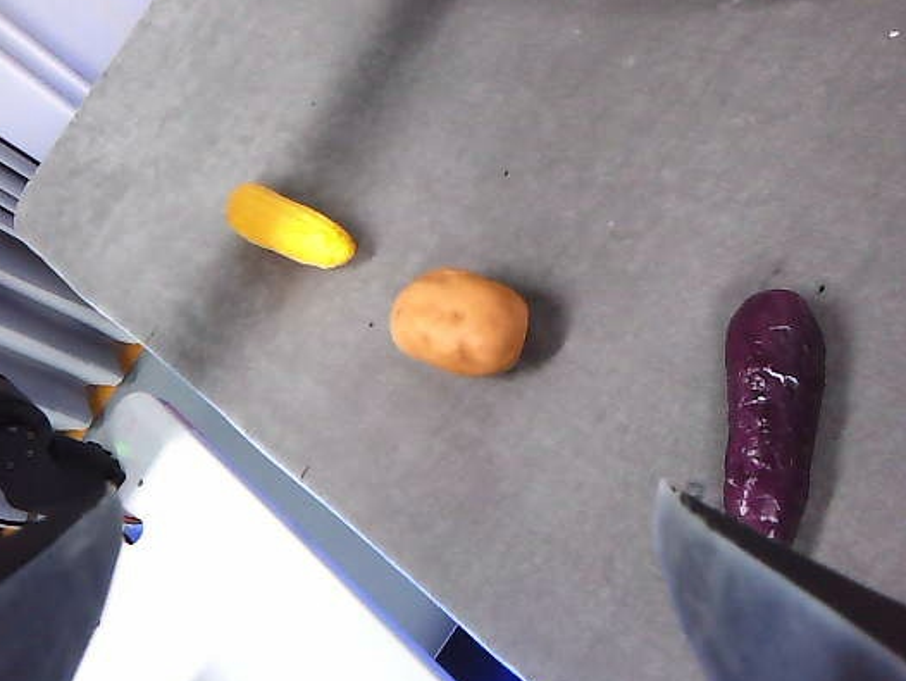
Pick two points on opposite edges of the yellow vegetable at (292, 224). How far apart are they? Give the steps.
Physical size: about 3.9 cm
Opposite edges: (279, 253), (301, 206)
Size in the image = sqrt((301 - 279)^2 + (253 - 206)^2) = 52 px
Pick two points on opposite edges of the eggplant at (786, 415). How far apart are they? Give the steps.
Physical size: about 4.1 cm
Opposite edges: (730, 415), (819, 416)
Size in the image = sqrt((819 - 730)^2 + (416 - 415)^2) = 89 px
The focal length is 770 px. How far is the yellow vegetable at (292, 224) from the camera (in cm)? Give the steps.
Distance from the camera = focal length * physical size / size in the image = 770 * 3.9 / 52 = 57.8 cm
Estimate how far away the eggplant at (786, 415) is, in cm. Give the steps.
Distance from the camera = focal length * physical size / size in the image = 770 * 4.1 / 89 = 35.5 cm
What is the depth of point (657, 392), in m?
0.432
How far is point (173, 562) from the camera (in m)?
0.562
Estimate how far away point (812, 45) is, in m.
0.456
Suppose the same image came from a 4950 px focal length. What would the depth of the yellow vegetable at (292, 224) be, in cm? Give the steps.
Distance from the camera = focal length * physical size / size in the image = 4950 * 3.9 / 52 = 371.2 cm
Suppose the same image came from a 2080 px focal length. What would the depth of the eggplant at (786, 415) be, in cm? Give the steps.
Distance from the camera = focal length * physical size / size in the image = 2080 * 4.1 / 89 = 95.8 cm
